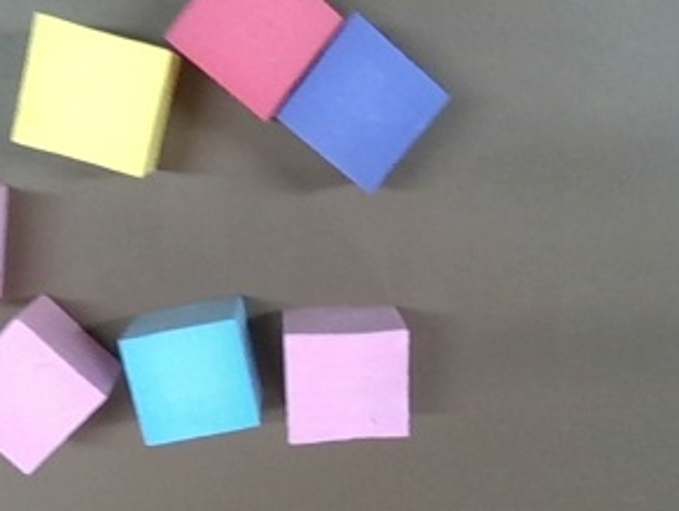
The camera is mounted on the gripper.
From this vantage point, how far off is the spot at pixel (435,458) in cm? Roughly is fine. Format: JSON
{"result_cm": 54}

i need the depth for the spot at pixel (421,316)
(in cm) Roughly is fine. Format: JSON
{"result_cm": 53}

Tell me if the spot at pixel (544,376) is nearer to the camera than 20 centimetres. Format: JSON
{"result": false}

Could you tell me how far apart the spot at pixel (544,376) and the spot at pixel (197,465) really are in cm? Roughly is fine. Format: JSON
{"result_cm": 21}

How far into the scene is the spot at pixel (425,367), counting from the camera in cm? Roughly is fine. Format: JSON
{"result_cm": 53}

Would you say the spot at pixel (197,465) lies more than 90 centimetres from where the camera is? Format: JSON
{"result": false}

